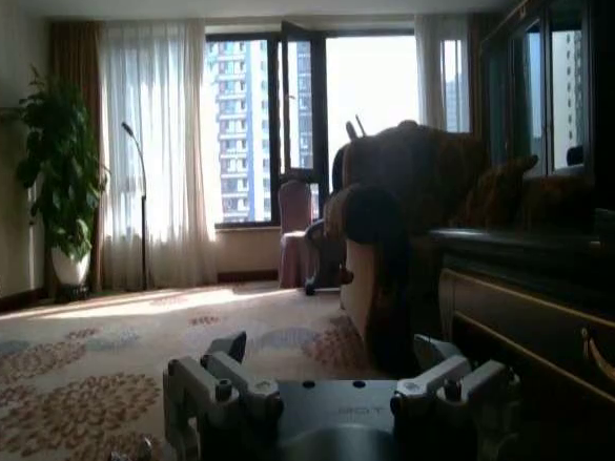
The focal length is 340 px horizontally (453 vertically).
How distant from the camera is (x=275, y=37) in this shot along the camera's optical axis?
422.7 cm

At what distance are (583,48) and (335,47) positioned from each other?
2.593 metres

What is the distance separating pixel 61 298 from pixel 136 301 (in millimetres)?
771

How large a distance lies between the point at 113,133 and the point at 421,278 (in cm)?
378.2

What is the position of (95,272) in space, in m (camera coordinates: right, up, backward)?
(-2.356, -0.349, -3.775)

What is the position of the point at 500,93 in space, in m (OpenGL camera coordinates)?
(2.151, 1.141, -3.783)

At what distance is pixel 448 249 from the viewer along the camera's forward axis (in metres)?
1.118

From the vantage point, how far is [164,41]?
398.4cm

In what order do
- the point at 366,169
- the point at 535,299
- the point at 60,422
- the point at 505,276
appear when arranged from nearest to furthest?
the point at 535,299 < the point at 505,276 < the point at 60,422 < the point at 366,169

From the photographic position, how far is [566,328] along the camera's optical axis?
0.651 m

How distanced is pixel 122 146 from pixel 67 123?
741mm

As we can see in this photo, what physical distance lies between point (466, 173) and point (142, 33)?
12.308 ft

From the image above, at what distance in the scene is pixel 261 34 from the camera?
165.12 inches

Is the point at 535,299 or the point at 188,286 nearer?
the point at 535,299

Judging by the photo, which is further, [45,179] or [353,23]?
[353,23]

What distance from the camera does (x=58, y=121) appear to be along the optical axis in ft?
10.466

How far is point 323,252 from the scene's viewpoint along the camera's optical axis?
10.809ft

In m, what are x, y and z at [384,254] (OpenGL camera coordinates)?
(0.350, -0.083, -1.564)

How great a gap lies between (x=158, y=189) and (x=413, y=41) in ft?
11.276

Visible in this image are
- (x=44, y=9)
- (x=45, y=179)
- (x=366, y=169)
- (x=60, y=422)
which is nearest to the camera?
(x=60, y=422)

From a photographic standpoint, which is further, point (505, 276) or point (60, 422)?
point (60, 422)

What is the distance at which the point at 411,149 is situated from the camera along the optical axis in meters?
2.150

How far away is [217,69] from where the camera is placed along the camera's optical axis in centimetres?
419.0
